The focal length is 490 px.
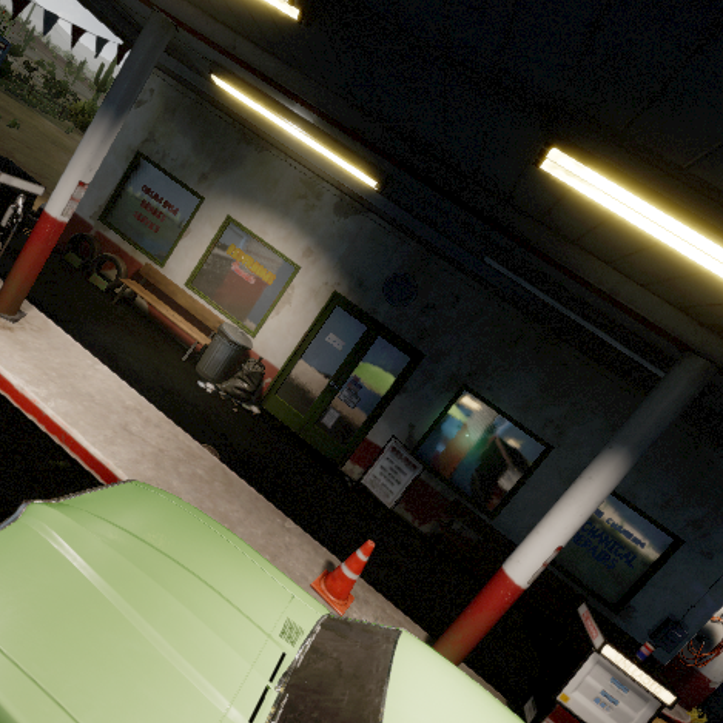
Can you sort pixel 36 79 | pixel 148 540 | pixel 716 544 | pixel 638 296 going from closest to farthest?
pixel 148 540 < pixel 638 296 < pixel 716 544 < pixel 36 79

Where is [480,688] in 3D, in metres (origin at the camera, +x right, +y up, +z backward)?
(0.70, -1.96, -3.10)

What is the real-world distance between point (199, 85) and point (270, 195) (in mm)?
2387

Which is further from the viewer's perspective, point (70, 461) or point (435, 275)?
point (435, 275)

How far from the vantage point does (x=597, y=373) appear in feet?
26.7

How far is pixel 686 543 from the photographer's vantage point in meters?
8.13

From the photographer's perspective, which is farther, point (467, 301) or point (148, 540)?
point (467, 301)

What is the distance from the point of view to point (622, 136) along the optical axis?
2.47 m

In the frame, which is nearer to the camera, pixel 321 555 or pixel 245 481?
pixel 321 555

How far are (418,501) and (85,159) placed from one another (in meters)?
7.12

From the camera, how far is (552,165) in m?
2.76

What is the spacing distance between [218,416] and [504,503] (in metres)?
4.90

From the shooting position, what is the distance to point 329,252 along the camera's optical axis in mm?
8673

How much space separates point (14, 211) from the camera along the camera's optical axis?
5.46m

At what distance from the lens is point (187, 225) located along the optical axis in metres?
9.02

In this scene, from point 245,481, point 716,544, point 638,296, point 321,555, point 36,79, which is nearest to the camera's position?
point 638,296

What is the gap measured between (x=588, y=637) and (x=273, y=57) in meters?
6.09

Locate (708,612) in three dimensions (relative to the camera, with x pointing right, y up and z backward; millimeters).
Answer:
(5248, -3825, -8148)

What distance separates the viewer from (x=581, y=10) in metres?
1.86

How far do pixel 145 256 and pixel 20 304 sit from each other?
379cm

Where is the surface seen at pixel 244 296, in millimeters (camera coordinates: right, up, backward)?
(-2211, 1215, -9020)

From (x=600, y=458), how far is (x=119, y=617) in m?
3.97

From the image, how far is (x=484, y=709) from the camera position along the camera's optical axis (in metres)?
2.90
